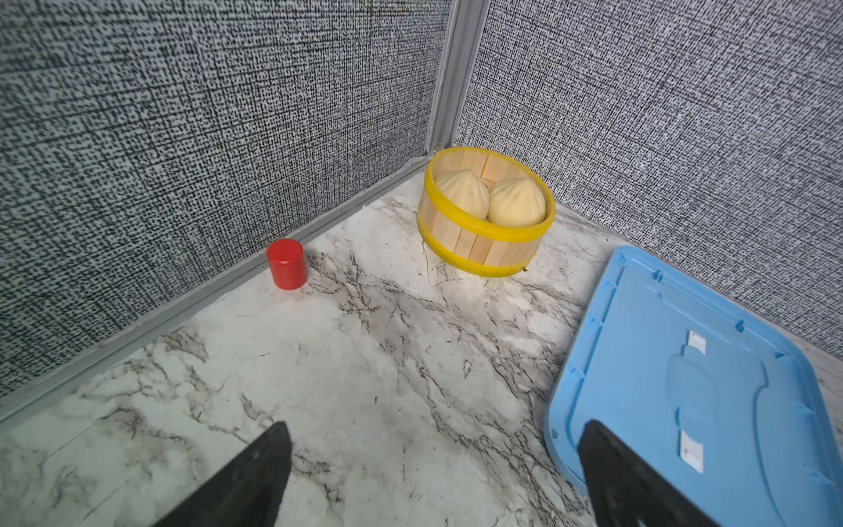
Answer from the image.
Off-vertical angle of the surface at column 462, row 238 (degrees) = 1 deg
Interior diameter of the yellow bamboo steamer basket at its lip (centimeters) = 15.2 centimetres
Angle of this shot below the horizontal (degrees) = 46 deg
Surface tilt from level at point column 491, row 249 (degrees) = 89 deg
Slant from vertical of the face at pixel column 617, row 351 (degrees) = 89 deg
